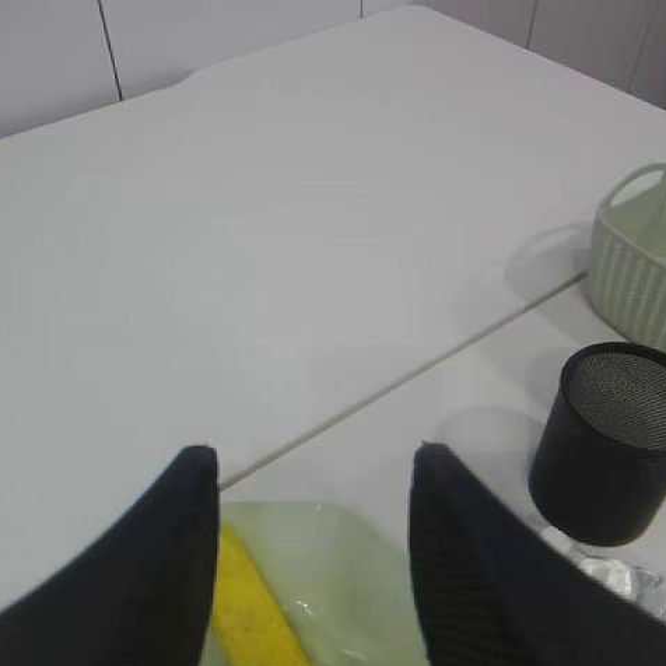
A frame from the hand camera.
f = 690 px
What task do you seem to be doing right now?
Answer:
I seem to be reaching for a yellow object on a pale green dish.
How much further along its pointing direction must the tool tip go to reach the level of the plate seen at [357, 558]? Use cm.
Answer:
~21.6 centimeters
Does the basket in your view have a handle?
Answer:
Yes, it does.
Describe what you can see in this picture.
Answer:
Two dark gripper fingers are over a white table with a yellow object on a pale green dish, a black mesh-topped cylinder, a clear crinkled item and a light green woven-look basket.
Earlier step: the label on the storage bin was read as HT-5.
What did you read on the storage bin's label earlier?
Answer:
The storage bin's label read HT-5.
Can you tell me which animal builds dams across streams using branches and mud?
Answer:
Beavers build dams across streams using branches and mud.
